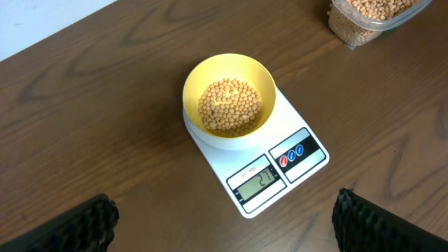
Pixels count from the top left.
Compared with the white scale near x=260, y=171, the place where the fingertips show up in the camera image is lower.
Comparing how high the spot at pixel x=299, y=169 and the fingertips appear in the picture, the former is higher.
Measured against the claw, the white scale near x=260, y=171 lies right.
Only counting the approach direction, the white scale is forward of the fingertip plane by 18.8 centimetres.
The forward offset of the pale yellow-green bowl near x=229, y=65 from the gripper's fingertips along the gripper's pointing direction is 25.6 centimetres.
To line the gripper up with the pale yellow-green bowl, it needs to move 0.5 centimetres right.
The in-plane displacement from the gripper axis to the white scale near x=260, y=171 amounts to 4.9 centimetres right and 12.6 centimetres down.
